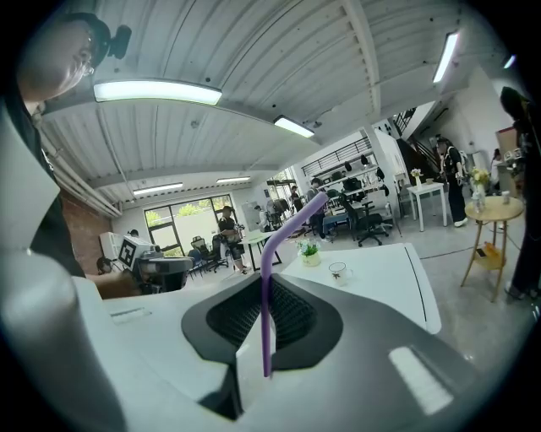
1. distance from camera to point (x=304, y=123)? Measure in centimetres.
243.7cm
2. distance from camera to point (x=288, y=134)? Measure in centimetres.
285.5cm
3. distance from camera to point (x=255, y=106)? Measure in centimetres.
168.5cm
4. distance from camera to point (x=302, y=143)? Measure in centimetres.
351.2cm
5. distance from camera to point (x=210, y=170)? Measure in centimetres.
312.9cm
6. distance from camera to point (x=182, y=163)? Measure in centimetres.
250.2cm
